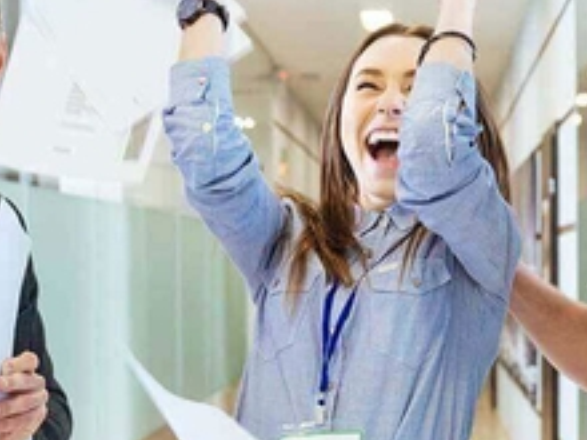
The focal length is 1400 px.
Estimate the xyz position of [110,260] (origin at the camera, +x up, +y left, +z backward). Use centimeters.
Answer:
(-18, 81, -612)

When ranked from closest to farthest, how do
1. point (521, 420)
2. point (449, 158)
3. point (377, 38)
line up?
point (449, 158)
point (377, 38)
point (521, 420)

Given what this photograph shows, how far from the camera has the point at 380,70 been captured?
2035 mm

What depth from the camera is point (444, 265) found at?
186 centimetres

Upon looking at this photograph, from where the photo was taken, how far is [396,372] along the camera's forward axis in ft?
5.92

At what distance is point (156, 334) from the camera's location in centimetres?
744

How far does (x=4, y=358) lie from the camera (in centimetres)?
162

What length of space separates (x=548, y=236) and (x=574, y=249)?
173cm

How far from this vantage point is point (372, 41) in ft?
6.84

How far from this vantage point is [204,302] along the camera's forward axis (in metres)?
9.38

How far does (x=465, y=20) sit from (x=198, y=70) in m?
0.34

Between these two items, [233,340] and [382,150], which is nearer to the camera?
[382,150]

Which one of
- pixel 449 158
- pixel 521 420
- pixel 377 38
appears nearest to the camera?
pixel 449 158

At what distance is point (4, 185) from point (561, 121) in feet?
12.4

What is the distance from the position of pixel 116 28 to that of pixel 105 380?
160 inches

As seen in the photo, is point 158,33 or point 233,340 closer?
point 158,33

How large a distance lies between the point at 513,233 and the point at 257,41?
9.68 meters

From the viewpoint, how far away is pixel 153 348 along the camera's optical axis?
7366 mm

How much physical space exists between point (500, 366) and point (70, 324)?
981 centimetres

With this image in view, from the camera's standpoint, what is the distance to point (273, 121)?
12916 millimetres

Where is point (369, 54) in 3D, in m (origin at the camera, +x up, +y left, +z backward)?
(0.24, -0.11, -2.06)

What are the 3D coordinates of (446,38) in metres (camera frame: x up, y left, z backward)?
(0.23, -0.19, -1.79)

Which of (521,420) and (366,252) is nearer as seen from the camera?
(366,252)
